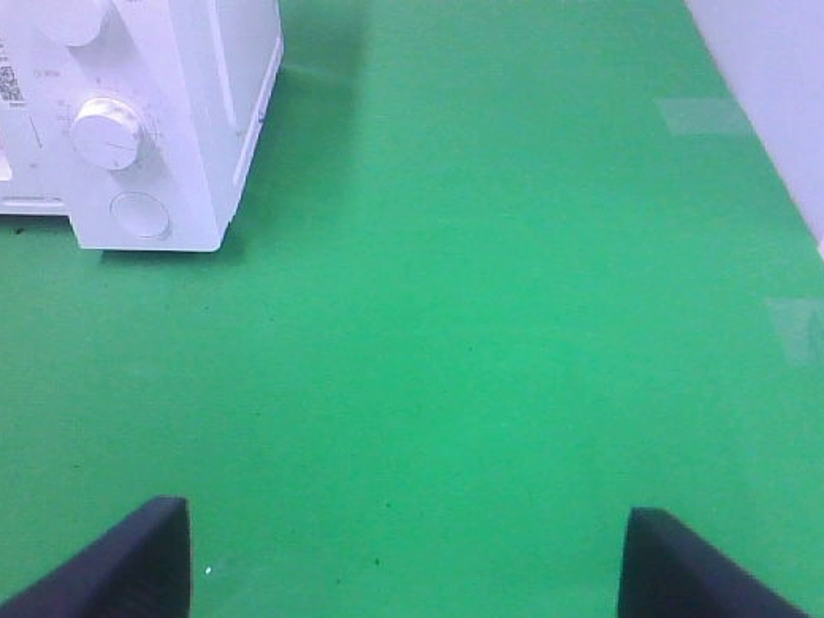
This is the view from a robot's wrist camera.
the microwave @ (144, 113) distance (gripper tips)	39.7 centimeters
